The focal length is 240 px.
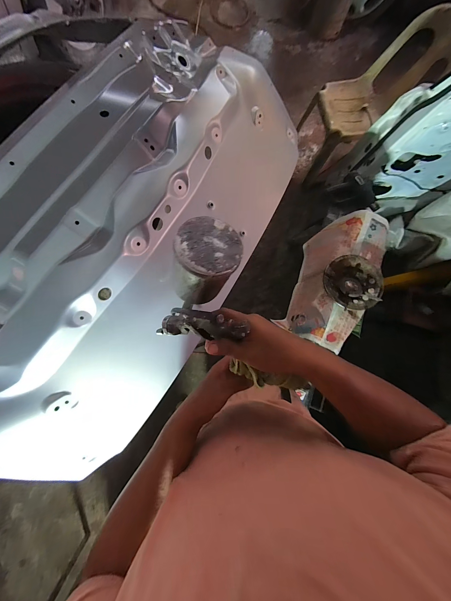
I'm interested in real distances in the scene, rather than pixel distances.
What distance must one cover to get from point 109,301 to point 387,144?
60.85 inches

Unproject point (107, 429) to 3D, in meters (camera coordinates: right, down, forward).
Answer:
(-0.289, 0.307, 0.587)

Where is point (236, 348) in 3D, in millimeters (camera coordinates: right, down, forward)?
(12, 62, 331)

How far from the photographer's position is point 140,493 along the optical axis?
373 millimetres

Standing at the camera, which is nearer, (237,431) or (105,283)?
(237,431)

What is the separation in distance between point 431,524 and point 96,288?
55.8 cm

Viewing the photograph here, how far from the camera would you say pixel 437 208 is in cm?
143.2

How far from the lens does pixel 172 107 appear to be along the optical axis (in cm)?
56.3

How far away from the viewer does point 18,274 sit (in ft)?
1.450

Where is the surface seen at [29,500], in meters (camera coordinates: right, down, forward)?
(-1.073, 1.076, 1.319)

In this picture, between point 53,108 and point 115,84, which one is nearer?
point 53,108

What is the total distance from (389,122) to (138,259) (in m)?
1.439

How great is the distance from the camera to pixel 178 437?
0.400 meters

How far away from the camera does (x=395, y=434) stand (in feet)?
1.158

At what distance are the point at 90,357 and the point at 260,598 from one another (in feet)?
1.576

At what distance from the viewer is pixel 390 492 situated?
9.64 inches

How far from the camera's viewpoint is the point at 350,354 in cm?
180.4

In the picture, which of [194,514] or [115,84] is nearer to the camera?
[194,514]

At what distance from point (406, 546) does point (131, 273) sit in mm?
547

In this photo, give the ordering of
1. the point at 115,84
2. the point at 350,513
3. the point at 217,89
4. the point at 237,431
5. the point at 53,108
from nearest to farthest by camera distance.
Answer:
the point at 350,513, the point at 237,431, the point at 53,108, the point at 115,84, the point at 217,89

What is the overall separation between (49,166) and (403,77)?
1877 mm

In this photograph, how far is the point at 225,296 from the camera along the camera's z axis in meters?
0.645

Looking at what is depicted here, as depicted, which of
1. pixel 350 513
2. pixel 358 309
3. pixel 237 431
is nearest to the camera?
pixel 350 513
